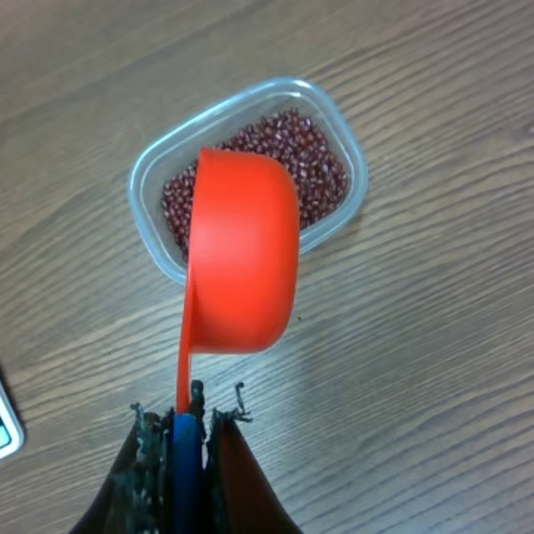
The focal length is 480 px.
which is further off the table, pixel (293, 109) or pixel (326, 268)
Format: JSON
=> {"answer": "pixel (293, 109)"}
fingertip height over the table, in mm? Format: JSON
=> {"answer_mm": 299}
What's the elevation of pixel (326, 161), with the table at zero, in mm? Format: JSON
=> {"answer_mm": 51}
